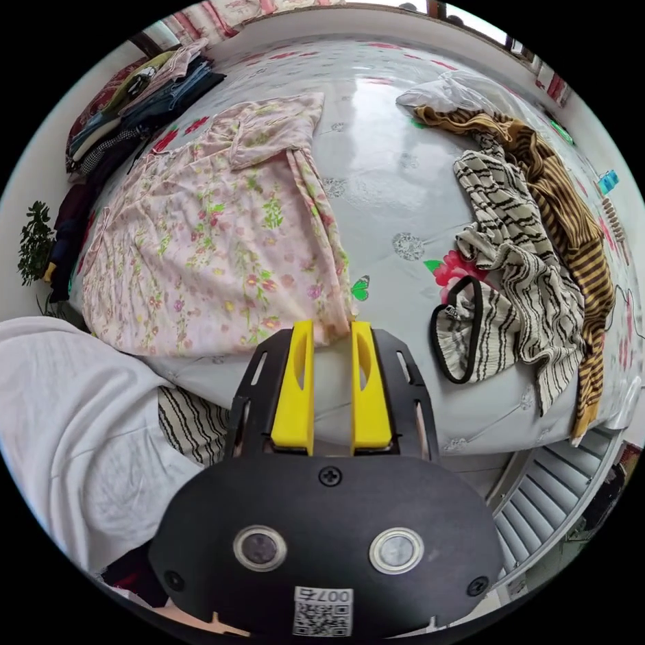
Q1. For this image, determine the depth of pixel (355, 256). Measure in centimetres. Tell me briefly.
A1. About 23.8 cm.

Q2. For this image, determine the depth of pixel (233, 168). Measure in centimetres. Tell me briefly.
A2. About 27.3 cm.

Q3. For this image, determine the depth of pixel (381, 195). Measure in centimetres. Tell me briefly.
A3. About 24.4 cm.

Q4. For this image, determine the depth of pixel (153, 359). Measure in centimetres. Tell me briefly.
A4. About 27.2 cm.

